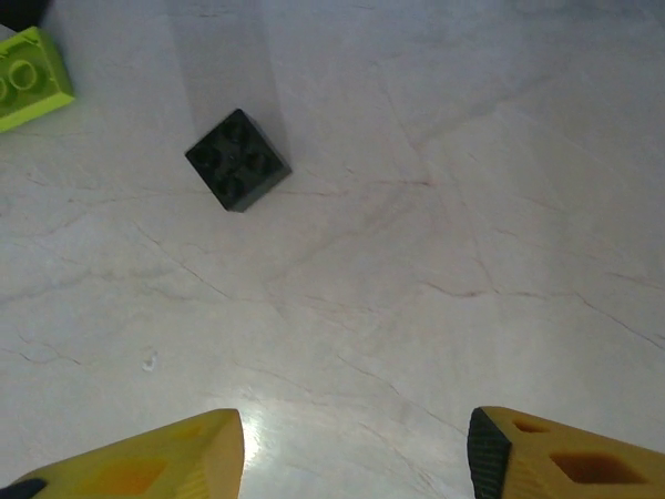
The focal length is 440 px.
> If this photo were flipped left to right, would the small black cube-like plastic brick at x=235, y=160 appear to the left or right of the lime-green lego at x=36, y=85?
left
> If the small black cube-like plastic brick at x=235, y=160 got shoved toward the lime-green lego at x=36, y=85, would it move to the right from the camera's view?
no
